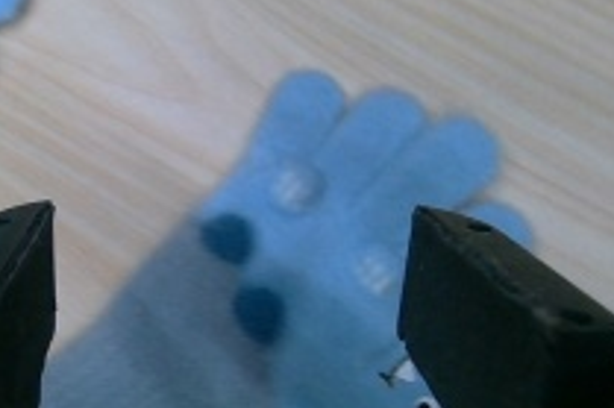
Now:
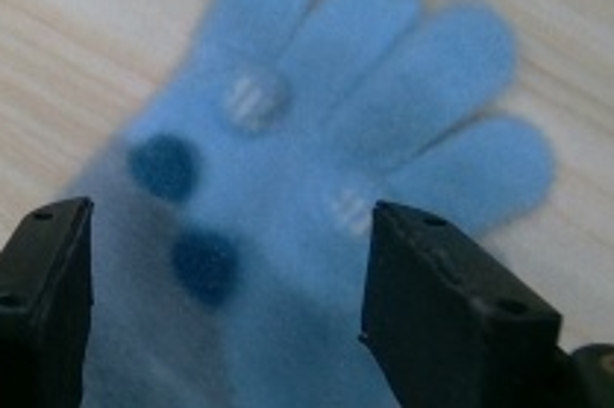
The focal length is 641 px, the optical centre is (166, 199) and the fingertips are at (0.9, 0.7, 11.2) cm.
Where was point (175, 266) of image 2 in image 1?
[236, 313]
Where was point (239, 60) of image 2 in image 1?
[284, 158]
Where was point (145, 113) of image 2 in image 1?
[211, 196]
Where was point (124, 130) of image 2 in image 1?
[195, 209]
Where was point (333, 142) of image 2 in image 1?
[358, 221]
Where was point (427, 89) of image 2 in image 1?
[430, 182]
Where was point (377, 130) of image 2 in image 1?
[391, 212]
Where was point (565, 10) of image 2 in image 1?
[539, 121]
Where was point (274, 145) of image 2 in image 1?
[312, 223]
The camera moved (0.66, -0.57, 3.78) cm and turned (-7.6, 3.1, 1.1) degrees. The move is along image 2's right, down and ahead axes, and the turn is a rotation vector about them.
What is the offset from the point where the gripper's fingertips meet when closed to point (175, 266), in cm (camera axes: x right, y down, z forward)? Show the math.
Match in image 1: (236, 313)
Lens distortion: small
Without the rotation = (236, 313) rotated by (7.6, -3.1, -1.1) degrees = (202, 225)
Parallax in y = 225 - 266 = -41 px
Pixels from centre = 225 - 199 = 26 px
Depth = (focal length · move down - pixels from centre · move ahead) / parallax = (641 · (-0.57) - 26 · 3.78) / (-41) = (-365.37 - 98.28) / (-41) = -463.65 / (-41) = 11.3 cm
Right of the camera = (x - centre x) · depth / focal length = (175 - 166) · 11.3 / 641 = 0.2 cm
Down from the camera = (y - centre y) · depth / focal length = (266 - 199) · 11.3 / 641 = 1.2 cm
Offset = (right, down, depth) - fingertips = (0.2, 1.2, 11.3) - (0.9, 0.7, 11.2) = (-0.7, 0.5, 0.1) cm
Between the fingers? yes
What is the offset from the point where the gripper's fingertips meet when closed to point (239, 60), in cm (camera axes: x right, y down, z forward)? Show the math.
Match in image 1: (284, 158)
Lens distortion: small, but there's too little parallax to triangulate reliably
Estimated depth ≈ 12.4 cm
Right of the camera = (x - centre x) · depth / focal length = (239 - 166) · 12.4 / 641 = 1.4 cm
Down from the camera = (y - centre y) · depth / focal length = (60 - 199) · 12.4 / 641 = -2.7 cm
Offset = (right, down, depth) - fingertips = (1.4, -2.7, 12.4) - (0.9, 0.7, 11.2) = (0.5, -3.4, 1.2) cm
Between the fingers? no
